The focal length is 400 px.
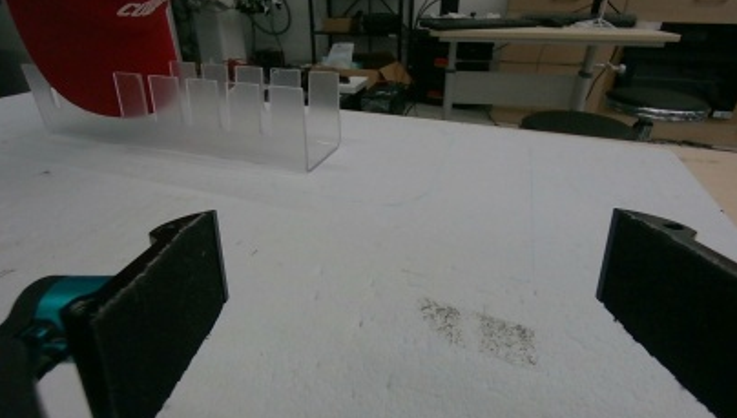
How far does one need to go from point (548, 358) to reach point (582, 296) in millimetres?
48

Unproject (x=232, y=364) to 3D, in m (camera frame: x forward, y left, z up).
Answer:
(0.158, 0.054, -0.062)

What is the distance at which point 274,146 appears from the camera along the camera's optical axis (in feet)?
1.03

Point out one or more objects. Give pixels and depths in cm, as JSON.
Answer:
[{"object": "cap", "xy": [86, 46], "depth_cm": 33.1}]

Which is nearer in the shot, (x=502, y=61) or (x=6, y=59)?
(x=6, y=59)

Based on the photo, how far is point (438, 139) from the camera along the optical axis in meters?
0.39

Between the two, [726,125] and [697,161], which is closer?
[697,161]

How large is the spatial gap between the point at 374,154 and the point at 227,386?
0.24 meters

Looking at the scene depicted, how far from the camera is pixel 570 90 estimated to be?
1806 mm

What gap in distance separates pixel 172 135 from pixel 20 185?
11.3cm

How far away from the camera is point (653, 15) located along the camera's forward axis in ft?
6.62

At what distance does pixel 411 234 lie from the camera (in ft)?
0.79

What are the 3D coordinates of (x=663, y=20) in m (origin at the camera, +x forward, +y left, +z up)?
(2.023, -1.515, 0.967)

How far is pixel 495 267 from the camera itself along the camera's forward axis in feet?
0.69

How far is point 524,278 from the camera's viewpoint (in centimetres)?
20.5

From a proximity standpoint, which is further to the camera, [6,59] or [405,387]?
[6,59]

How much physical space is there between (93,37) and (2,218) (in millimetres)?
166

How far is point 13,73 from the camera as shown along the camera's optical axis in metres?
1.81
